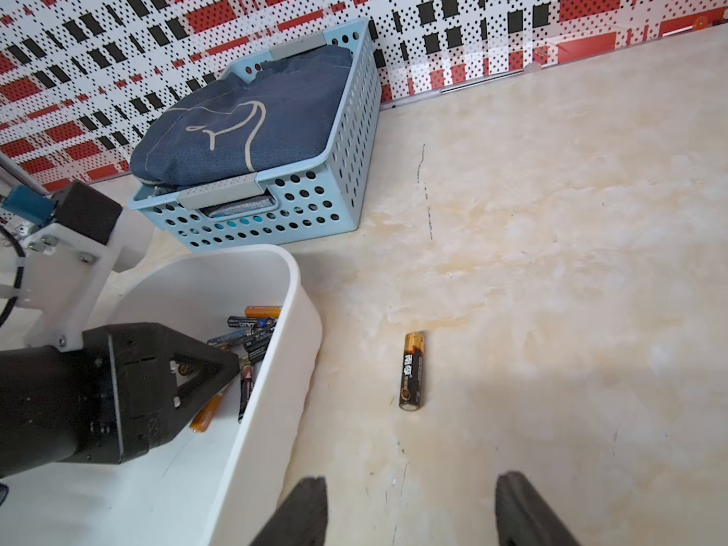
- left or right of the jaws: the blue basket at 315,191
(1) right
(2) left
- (2)
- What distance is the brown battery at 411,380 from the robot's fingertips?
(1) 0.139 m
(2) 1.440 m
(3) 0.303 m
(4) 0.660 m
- (1)
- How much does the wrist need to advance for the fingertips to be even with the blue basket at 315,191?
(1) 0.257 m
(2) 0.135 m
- (1)
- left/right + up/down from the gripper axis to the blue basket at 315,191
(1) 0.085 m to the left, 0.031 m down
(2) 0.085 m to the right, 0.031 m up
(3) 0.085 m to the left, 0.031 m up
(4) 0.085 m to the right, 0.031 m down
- (3)
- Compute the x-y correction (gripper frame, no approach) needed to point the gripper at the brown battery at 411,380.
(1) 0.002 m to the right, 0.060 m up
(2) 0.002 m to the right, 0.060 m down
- (2)
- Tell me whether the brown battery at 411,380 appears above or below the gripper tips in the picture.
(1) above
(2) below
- (1)
